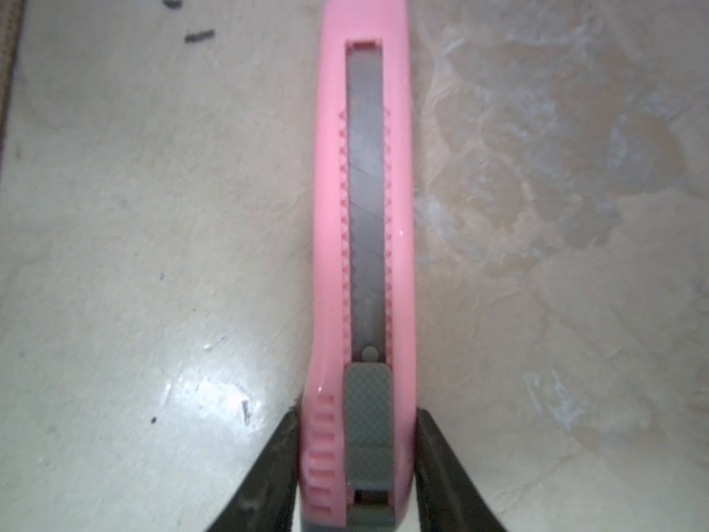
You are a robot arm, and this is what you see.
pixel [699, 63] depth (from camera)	9cm.
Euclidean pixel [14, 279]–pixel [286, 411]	9cm.
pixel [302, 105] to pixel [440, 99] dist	4cm.
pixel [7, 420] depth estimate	10cm.
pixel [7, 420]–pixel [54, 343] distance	3cm.
